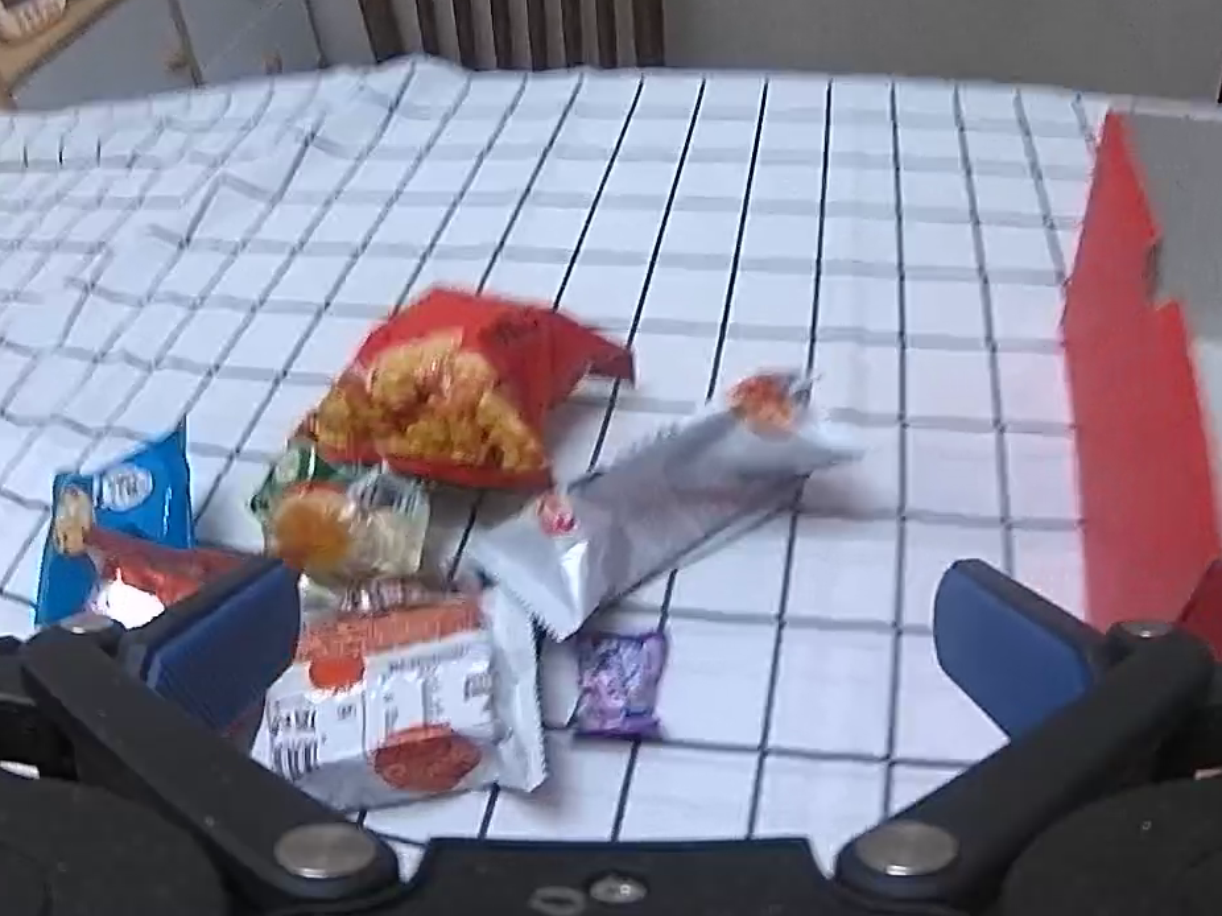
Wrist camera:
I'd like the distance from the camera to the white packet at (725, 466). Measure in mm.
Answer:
316
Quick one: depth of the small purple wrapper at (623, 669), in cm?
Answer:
29.3
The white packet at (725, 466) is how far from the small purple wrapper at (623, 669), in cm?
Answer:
7.3
